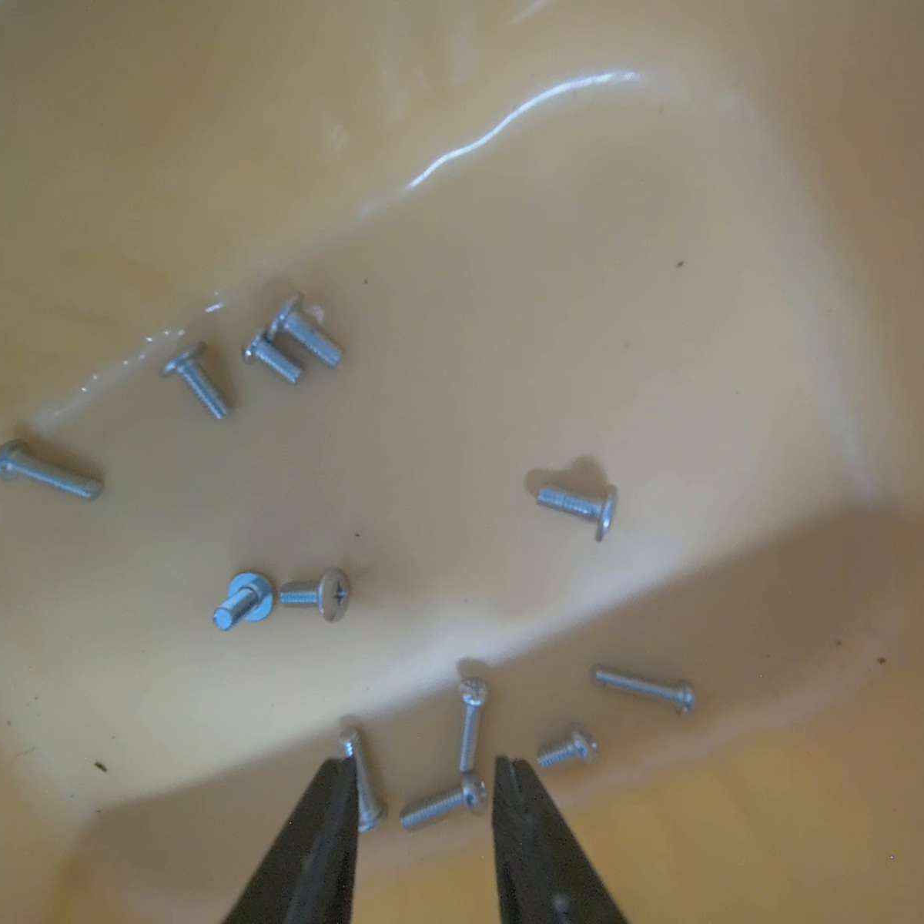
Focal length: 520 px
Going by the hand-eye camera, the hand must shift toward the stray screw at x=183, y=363 up.
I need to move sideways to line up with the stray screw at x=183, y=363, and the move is 5.4cm left.
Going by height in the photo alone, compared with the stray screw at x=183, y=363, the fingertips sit lower.
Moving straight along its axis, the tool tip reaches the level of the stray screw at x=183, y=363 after 5.0cm.
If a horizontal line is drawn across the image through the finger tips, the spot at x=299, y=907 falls below it.
